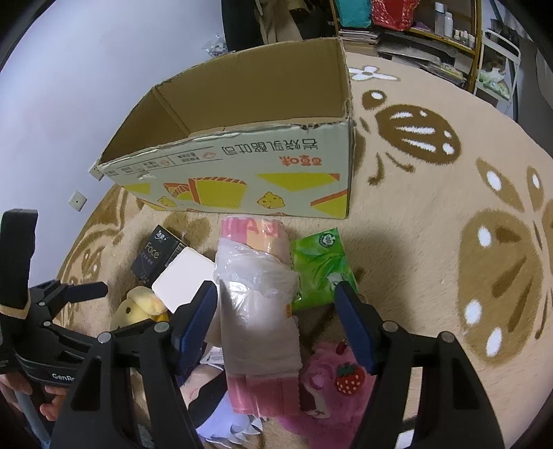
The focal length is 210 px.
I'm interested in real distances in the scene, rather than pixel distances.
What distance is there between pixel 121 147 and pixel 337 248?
0.26 m

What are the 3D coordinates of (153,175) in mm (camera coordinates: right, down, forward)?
(-108, -47, 162)

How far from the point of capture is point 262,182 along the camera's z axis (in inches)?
5.87

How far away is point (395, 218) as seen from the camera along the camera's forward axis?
17.3cm

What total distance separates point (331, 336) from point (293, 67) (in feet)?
0.85

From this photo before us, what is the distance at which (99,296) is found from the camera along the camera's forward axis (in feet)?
0.58

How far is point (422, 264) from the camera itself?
15.0 centimetres

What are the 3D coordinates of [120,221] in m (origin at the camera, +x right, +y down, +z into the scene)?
(-0.271, -0.014, 0.298)

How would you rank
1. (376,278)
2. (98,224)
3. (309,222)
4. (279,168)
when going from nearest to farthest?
(279,168), (376,278), (309,222), (98,224)

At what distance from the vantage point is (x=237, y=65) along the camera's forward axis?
18.3 cm

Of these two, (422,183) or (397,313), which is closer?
(397,313)

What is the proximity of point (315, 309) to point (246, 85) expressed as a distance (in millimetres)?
249

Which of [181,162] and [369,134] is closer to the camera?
[181,162]

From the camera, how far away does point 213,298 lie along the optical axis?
104 mm

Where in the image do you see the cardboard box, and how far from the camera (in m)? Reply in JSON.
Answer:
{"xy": [242, 166], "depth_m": 0.133}

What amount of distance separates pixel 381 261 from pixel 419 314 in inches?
2.29

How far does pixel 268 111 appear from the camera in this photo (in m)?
0.24

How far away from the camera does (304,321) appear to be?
161 millimetres
